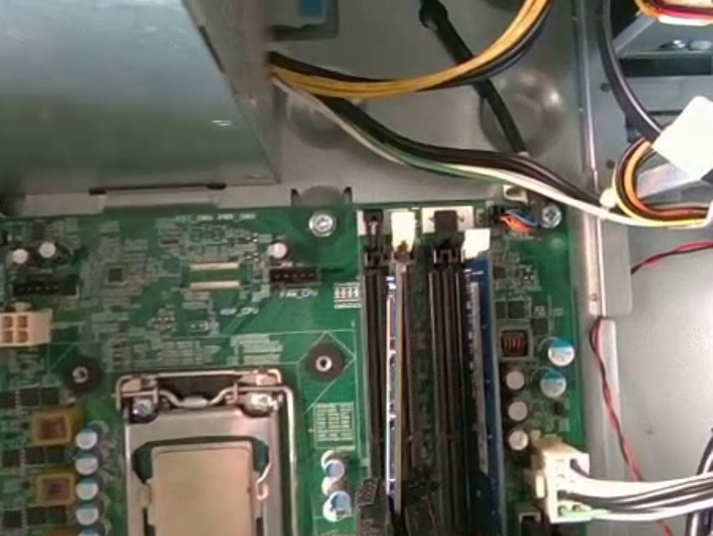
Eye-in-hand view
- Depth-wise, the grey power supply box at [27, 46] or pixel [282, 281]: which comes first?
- Measured from the camera, the closer of the grey power supply box at [27, 46] and pixel [282, 281] is the grey power supply box at [27, 46].
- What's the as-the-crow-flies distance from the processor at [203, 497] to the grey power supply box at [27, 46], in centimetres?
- Taking depth into account, the processor at [203, 497] and the grey power supply box at [27, 46] are 14.3 cm apart.
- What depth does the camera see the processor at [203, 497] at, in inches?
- The camera sees the processor at [203, 497] at a depth of 7.4 in.
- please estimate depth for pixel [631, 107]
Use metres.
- From the lens, pixel [631, 107] is about 0.145 m away.
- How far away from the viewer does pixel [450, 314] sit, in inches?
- The camera is separated from pixel [450, 314] by 7.6 in.
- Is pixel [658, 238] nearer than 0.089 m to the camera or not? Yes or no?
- No.
